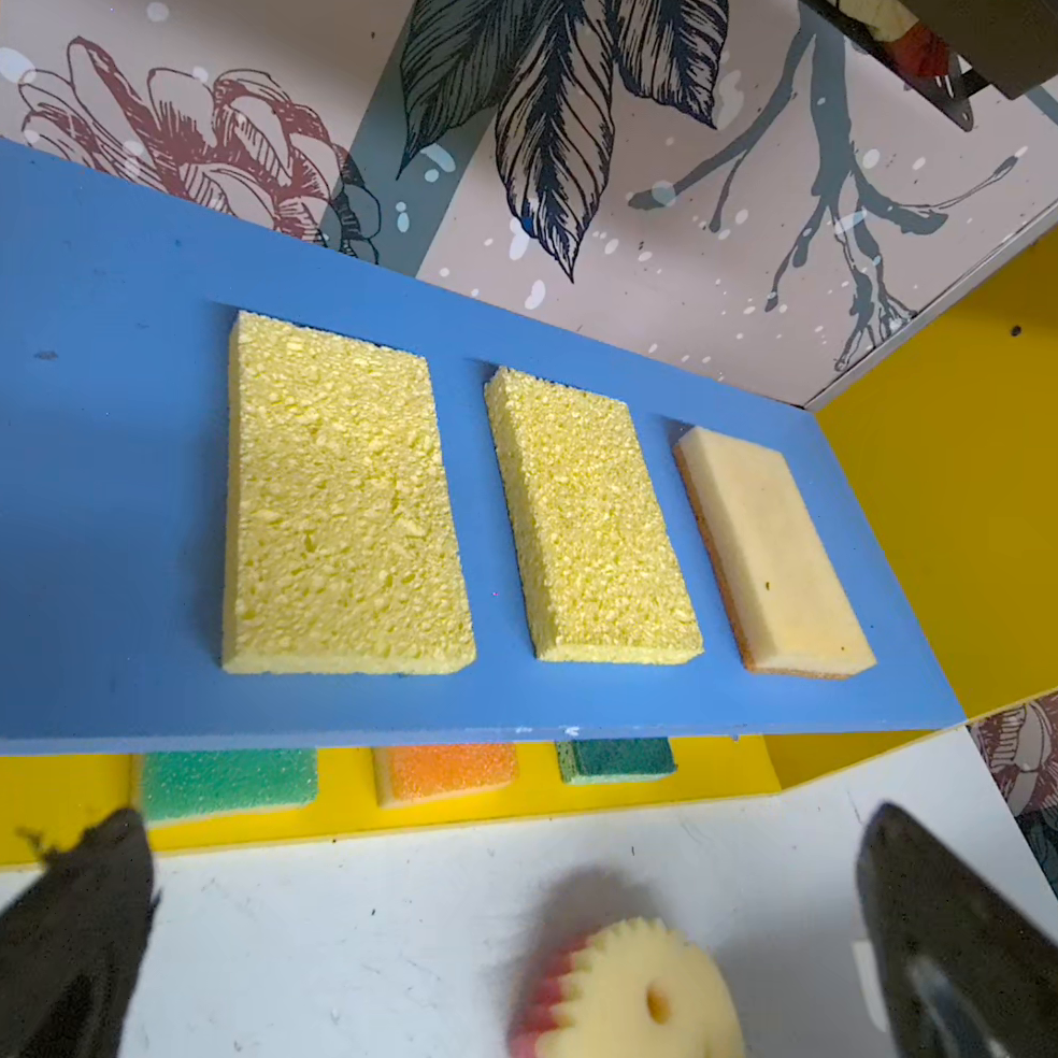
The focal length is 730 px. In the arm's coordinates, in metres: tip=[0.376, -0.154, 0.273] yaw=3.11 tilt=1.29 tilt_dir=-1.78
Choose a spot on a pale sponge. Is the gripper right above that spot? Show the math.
Pale sponge: pixel (345, 566)
Where the gripper would land: (226, 993)
Offset right in the image ≈ 0.006 m
Offset up in the image ≈ 0.099 m
Image right, in the arm's axes = (cos(yaw), sin(yaw)) = (cos(3.11), sin(3.11)) = (-1.000, 0.032)
Image up, in the arm's axes = (-sin(yaw), cos(yaw)) = (-0.032, -1.000)
Move = offset right × image right + offset up × image up = 0.006 × (-1.000, 0.032) + 0.099 × (-0.032, -1.000) = (-0.009, -0.099) m
Goal = tip + move = (0.376, -0.154) + (-0.009, -0.099) = (0.367, -0.253) m
Distance to move = √((-0.009)² + (-0.099)²) = 0.099 m
Lined up (within 0.02 m)? 0.099 ≥ 0.02, so no
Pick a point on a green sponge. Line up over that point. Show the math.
Green sponge: pixel (195, 785)
Where the gripper would land: (226, 993)
Offset right in the image ≈ 0.001 m
Offset up in the image ≈ 0.076 m
Image right, in the arm's axes = (cos(yaw), sin(yaw)) = (cos(3.11), sin(3.11)) = (-1.000, 0.032)
Image up, in the arm's axes = (-sin(yaw), cos(yaw)) = (-0.032, -1.000)
Move = offset right × image right + offset up × image up = 0.001 × (-1.000, 0.032) + 0.076 × (-0.032, -1.000) = (-0.003, -0.076) m
Goal = tip + move = (0.376, -0.154) + (-0.003, -0.076) = (0.373, -0.230) m
Distance to move = √((-0.003)² + (-0.076)²) = 0.076 m
Lined up already (within 0.02 m)? 0.076 ≥ 0.02, so no
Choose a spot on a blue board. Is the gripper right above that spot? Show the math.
Blue board: pixel (15, 615)
Where the gripper would land: (226, 993)
Offset right in the image ≈ -0.072 m
Offset up in the image ≈ 0.068 m
Image right, in the arm's axes = (cos(yaw), sin(yaw)) = (cos(3.11), sin(3.11)) = (-1.000, 0.032)
Image up, in the arm's axes = (-sin(yaw), cos(yaw)) = (-0.032, -1.000)
Move = offset right × image right + offset up × image up = -0.072 × (-1.000, 0.032) + 0.068 × (-0.032, -1.000) = (0.070, -0.070) m
Goal = tip + move = (0.376, -0.154) + (0.070, -0.070) = (0.446, -0.224) m
Distance to move = √(0.070² + (-0.070)²) = 0.099 m
Lined up (within 0.02 m)? 0.099 ≥ 0.02, so no
